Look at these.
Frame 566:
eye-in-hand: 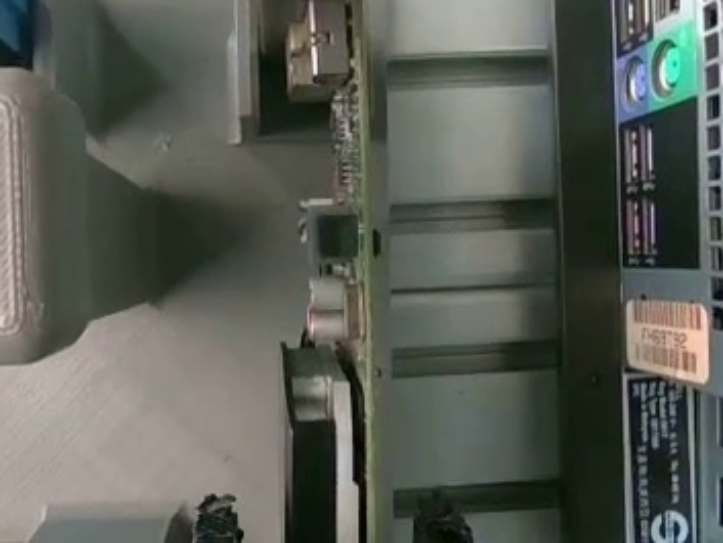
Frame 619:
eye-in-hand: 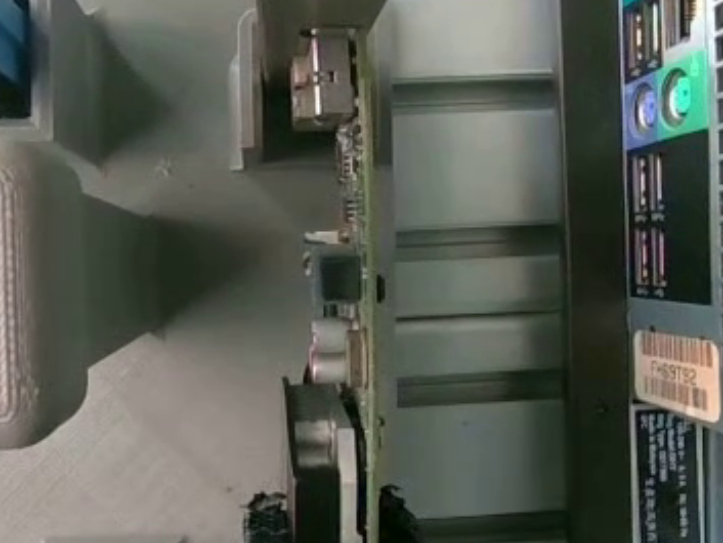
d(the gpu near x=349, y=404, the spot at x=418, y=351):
76 mm
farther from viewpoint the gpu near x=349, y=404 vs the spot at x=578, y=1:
the spot at x=578, y=1
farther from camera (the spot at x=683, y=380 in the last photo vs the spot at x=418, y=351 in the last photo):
the spot at x=418, y=351 in the last photo
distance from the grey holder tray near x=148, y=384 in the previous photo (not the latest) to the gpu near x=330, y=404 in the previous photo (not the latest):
87 mm
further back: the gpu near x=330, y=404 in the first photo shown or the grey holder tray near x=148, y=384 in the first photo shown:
the grey holder tray
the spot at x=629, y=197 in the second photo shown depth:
208 mm
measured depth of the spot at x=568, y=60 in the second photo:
209 mm
